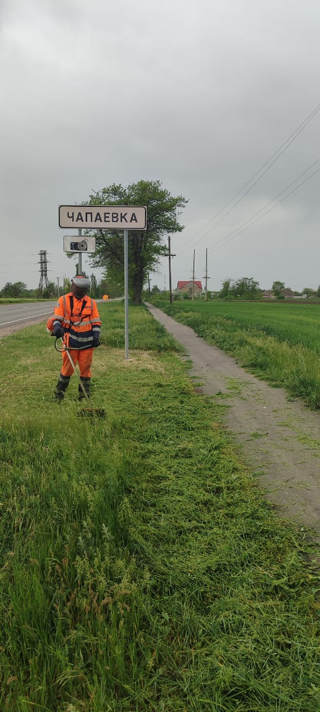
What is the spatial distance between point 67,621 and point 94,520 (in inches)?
28.2

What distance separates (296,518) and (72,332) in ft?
13.0

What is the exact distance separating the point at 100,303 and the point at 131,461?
48599mm

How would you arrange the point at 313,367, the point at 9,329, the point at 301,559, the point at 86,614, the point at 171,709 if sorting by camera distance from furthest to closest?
the point at 9,329 > the point at 313,367 > the point at 301,559 > the point at 86,614 > the point at 171,709

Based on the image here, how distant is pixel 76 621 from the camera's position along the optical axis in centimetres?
180

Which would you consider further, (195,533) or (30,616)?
(195,533)

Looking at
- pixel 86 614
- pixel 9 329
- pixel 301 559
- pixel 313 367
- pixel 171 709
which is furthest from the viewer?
pixel 9 329

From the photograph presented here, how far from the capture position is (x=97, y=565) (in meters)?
2.01

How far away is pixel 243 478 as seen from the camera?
3301 mm

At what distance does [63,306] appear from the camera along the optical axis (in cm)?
539

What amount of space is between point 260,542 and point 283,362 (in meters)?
6.08

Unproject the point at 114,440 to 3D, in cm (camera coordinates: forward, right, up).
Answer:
(388, -49, -90)

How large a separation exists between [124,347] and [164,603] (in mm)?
9748

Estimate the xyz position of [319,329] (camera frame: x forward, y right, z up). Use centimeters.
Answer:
(1575, 696, 115)

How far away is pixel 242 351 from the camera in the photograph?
33.4 feet

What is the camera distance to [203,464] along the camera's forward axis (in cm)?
354

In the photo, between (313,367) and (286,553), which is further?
(313,367)

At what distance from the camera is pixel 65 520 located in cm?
243

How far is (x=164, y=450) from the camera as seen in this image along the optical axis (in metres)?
3.85

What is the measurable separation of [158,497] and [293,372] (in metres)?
5.12

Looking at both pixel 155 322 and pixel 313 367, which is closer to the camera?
pixel 313 367

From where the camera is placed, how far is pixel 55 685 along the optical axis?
1.50 m

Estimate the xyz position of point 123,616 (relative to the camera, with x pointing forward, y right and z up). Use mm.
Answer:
(1768, -181, -1272)
